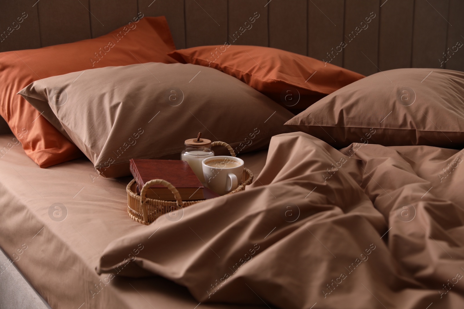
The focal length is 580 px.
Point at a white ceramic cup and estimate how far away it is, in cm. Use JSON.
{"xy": [222, 174], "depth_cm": 119.1}
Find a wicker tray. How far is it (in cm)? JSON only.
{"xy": [161, 206], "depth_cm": 110.0}
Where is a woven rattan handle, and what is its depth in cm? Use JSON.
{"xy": [148, 187], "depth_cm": 109.5}
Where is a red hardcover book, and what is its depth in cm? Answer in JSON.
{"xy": [170, 175], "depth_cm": 114.1}
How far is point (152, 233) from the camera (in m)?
0.94
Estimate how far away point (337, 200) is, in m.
1.01
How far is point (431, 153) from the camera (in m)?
1.30
